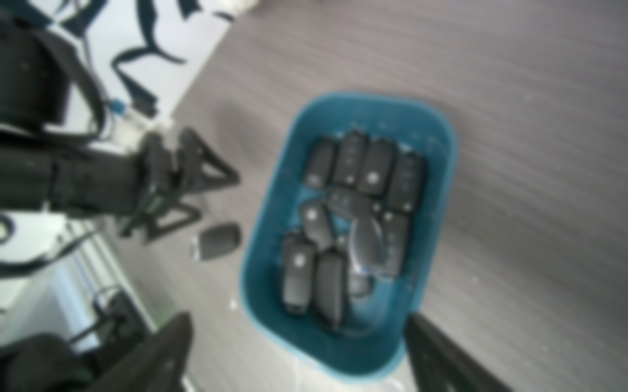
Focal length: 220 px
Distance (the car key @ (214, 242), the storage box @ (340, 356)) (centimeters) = 21.2
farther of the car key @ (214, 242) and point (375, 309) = car key @ (214, 242)
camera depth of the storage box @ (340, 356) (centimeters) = 20.4
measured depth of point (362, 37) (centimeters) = 32.6
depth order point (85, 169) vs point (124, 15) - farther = point (124, 15)
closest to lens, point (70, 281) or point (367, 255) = point (367, 255)
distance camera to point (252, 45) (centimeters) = 40.3
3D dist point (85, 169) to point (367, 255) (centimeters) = 25.9
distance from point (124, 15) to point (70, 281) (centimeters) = 44.8
